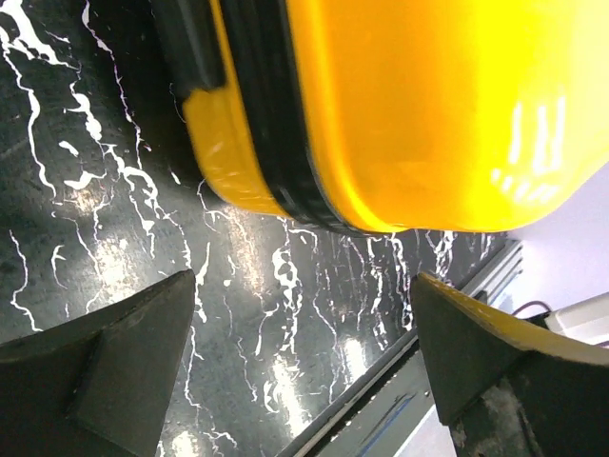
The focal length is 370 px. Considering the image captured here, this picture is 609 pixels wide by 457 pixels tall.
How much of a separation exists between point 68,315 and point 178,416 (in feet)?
0.399

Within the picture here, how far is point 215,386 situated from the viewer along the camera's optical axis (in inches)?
12.35

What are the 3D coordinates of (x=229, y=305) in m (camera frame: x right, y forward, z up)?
(-0.065, 0.316, -0.062)

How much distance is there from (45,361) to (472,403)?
95mm

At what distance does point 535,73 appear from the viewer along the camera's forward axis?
0.128m

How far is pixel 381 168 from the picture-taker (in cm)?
15.9

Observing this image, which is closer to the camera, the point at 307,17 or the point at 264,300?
the point at 307,17

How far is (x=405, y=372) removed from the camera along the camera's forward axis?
20.79 inches

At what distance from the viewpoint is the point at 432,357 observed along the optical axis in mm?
123

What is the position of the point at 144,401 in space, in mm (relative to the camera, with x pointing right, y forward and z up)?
(-45, 103, -48)

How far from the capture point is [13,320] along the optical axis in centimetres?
21.4

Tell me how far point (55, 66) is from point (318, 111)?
16.8cm

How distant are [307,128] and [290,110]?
11 mm

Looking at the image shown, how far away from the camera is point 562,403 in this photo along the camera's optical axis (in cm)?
6.1

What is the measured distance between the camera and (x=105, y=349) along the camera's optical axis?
3.26 inches

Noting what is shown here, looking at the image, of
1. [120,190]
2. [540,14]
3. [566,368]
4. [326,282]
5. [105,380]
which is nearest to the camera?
[566,368]

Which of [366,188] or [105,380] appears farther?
[366,188]

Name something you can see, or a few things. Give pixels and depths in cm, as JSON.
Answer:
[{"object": "metal rail", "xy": [399, 400], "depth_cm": 52.6}]
